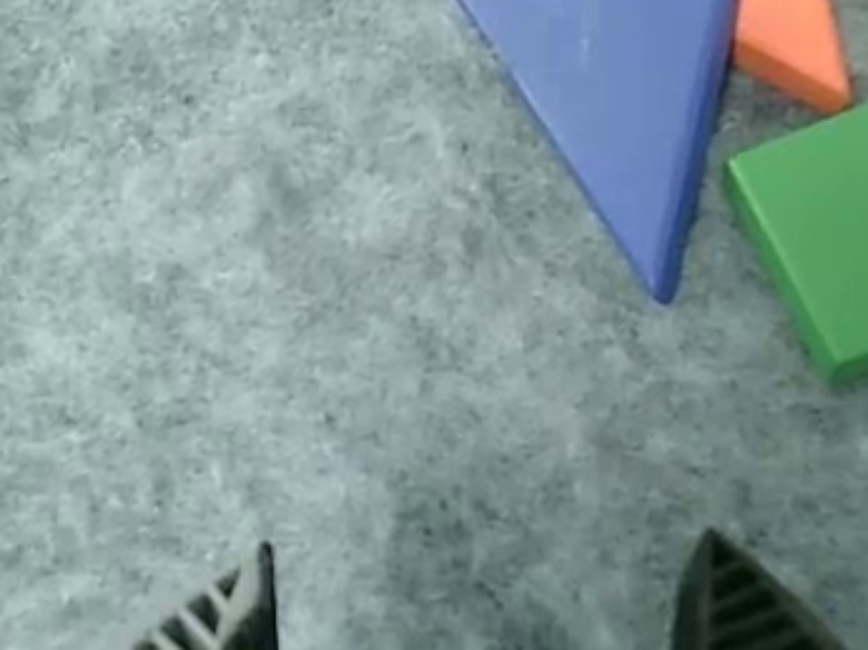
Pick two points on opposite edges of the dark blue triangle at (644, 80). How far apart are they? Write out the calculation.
True size ≈ 3.1 cm
Edges: (553, 141), (733, 23)
Apparent size = √((733 - 553)² + (141 - 23)²) = 215 px
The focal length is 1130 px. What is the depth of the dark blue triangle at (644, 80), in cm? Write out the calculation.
Depth = focal length × true size / apparent size = 1130 × 3.1 / 215 = 16.3 cm
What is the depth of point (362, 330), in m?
0.177
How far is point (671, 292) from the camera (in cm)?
16.5
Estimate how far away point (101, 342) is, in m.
0.185
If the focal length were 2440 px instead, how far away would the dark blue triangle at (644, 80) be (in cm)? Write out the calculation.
Depth = focal length × true size / apparent size = 2440 × 3.1 / 215 = 35.2 cm
